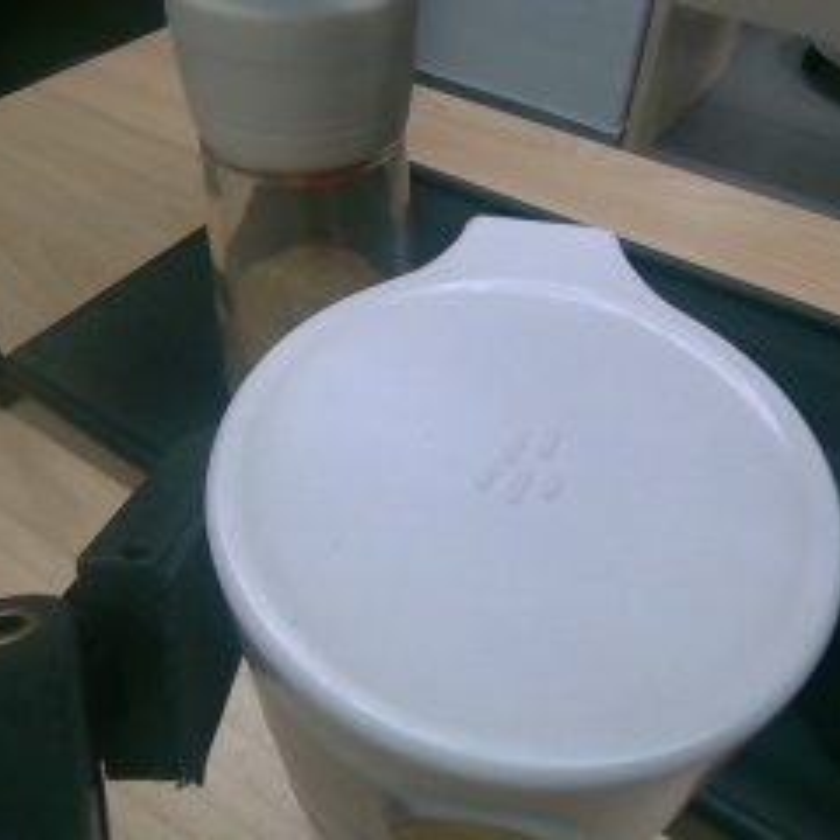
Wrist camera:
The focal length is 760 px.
the white lid at (523,509) range from camera: 7.4 cm
required jaw opening for the white lid at (523,509): 6.3 cm
